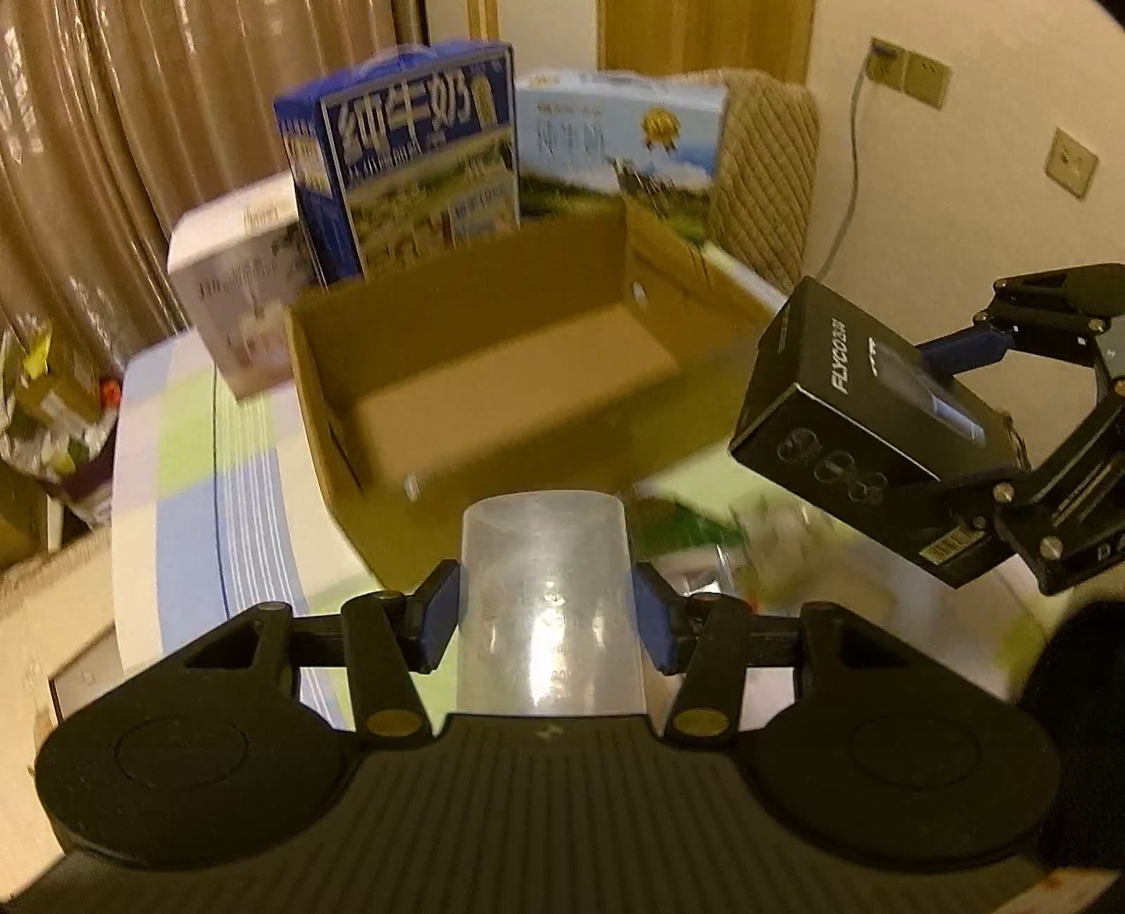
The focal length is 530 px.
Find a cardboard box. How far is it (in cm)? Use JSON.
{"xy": [576, 350], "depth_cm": 52.3}
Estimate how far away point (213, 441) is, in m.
0.463
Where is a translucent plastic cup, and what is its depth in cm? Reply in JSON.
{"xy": [548, 620], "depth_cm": 13.3}
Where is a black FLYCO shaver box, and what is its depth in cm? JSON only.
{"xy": [845, 417], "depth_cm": 14.5}
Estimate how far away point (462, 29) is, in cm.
88.1
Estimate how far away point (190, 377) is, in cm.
52.6
